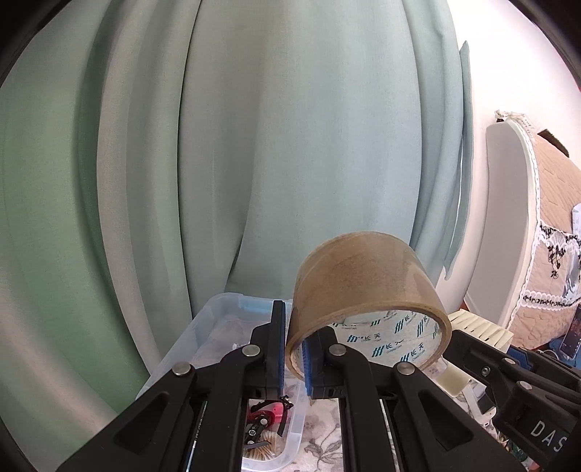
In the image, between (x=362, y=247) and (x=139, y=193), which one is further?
(x=139, y=193)

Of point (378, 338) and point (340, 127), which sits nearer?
point (378, 338)

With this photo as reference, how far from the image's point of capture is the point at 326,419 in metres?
0.318

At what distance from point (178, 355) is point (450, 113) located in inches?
25.04

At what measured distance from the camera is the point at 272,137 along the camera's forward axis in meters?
0.337

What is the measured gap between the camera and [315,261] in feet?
0.355

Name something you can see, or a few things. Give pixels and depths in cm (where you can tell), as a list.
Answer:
- clear container [218, 320]
- brown tape roll [362, 287]: 8.0 cm

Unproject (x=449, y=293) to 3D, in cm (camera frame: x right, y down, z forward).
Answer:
(44.3, 11.9, 49.2)

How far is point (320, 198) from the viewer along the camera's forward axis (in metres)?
0.391

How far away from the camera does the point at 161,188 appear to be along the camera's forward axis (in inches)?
12.29

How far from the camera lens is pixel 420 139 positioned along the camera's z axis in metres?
0.315

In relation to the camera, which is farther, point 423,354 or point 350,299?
point 423,354

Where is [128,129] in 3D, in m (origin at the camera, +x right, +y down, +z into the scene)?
(-0.238, -0.178, 0.231)

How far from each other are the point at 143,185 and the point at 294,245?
29.5cm

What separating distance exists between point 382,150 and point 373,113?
0.072m

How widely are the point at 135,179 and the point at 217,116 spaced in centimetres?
18.2

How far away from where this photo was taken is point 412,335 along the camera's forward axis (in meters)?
0.115

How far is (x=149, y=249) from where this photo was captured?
32.0cm
